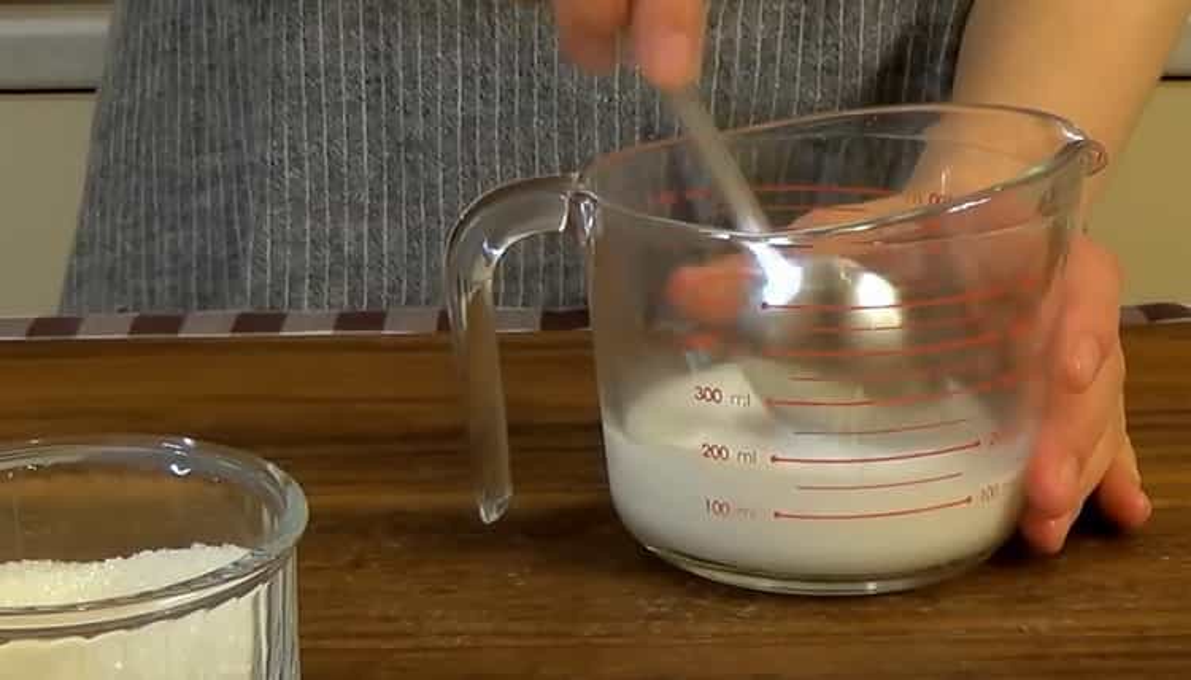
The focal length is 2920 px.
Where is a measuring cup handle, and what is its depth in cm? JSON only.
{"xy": [480, 318], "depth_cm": 82.4}
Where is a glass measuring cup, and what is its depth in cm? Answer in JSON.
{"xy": [804, 339], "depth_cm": 77.6}
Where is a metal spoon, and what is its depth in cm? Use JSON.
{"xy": [718, 161], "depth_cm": 83.1}
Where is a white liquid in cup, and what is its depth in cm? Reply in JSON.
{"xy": [804, 493], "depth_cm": 77.1}
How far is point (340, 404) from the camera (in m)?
0.94
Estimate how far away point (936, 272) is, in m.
0.77
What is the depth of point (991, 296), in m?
0.78
